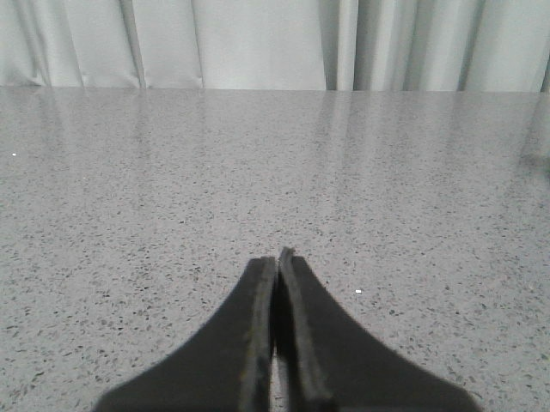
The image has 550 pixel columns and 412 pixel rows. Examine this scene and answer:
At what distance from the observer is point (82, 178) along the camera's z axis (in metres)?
0.36

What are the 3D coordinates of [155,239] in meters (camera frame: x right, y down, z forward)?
(-0.078, 0.034, 0.275)

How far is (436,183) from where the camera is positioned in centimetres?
36.2

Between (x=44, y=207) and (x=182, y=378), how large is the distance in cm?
29.5

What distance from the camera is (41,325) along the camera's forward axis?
0.20 metres

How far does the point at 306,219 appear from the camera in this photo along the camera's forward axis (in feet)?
0.99

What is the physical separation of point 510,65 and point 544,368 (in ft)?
2.05

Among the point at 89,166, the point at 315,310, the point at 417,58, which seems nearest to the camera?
the point at 315,310

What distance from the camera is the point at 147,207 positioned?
31.5 cm

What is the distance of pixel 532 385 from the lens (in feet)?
0.59

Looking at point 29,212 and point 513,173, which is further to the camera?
point 513,173

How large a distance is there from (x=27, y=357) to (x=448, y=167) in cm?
35.2

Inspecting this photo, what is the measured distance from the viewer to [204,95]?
0.62 meters

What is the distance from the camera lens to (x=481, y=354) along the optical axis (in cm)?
19.5

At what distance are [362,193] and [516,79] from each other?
0.51 metres

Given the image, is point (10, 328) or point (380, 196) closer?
point (10, 328)

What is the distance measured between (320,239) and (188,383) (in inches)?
8.76

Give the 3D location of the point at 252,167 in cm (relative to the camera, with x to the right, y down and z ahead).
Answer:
(-2.2, -1.8, 38.5)

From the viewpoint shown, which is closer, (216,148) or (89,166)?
(89,166)

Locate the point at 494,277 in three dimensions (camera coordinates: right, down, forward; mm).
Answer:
(127, 53, 246)

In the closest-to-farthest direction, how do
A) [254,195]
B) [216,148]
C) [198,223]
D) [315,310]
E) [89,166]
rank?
[315,310], [198,223], [254,195], [89,166], [216,148]

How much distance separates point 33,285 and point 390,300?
19.4 cm

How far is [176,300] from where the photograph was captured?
8.77 inches
